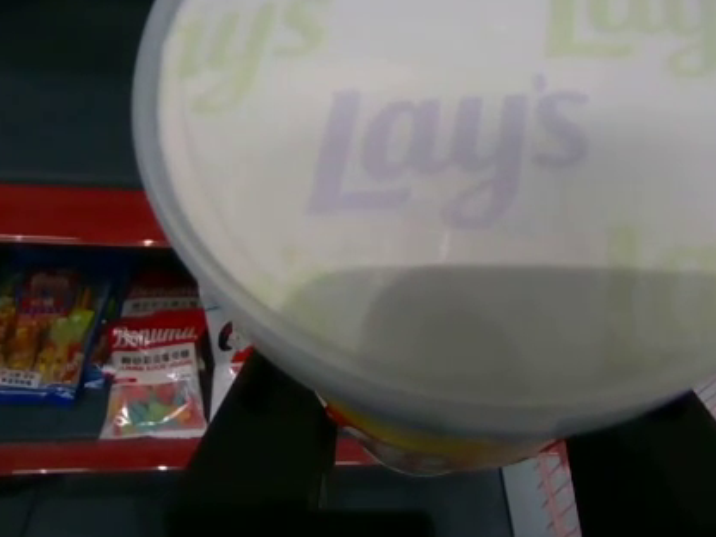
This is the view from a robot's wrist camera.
Please report the distance between the lens and the point at (19, 422). Round it. -> approx. 73 centimetres
which is nearer, the point at (133, 303) or the point at (522, 510) -> the point at (133, 303)
Please compute the straight-line distance between the point at (78, 384) and the point at (19, 422). Round it. -> approx. 8 centimetres
Estimate, in the real 3D scene, the distance from the point at (133, 303) to the point at (85, 116). Round it. -> approx. 42 centimetres
How far back from the lens is the point at (506, 475)? Round it. -> approx. 119 centimetres
How far away does the point at (23, 290) sit from the point where this was shot? Round it. -> approx. 82 centimetres
